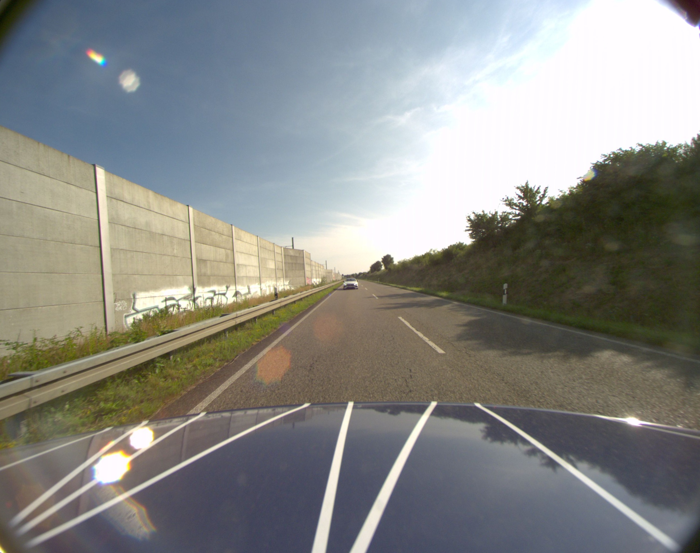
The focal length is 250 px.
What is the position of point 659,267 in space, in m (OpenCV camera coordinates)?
(10.81, -0.40, 8.62)

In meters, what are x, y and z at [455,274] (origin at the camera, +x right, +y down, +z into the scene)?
(11.04, -0.47, 26.05)

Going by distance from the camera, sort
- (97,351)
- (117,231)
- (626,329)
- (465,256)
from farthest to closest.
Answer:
(465,256)
(117,231)
(626,329)
(97,351)

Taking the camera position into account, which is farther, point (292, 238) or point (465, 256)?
point (292, 238)

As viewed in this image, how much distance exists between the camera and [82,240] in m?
8.53

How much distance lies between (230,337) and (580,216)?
62.0 feet

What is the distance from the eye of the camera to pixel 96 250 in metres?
8.93

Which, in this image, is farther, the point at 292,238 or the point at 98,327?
the point at 292,238

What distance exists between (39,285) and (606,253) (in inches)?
839

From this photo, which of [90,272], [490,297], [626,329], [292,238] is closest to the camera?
[626,329]

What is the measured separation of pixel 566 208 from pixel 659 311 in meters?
10.7

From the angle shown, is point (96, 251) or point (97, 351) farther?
point (96, 251)

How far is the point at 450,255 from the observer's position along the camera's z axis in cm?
3132

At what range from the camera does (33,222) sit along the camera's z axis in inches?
285

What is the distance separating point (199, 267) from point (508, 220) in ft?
76.1

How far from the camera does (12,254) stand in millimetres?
6771

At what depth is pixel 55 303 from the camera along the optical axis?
764 cm

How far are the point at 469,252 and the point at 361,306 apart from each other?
66.9 ft

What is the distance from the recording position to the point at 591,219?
13973 mm

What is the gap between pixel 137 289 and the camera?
10.5 metres

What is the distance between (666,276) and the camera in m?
8.13

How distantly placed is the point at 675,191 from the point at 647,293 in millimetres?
5311

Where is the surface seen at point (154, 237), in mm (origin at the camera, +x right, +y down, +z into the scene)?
(-9295, -1961, 11613)
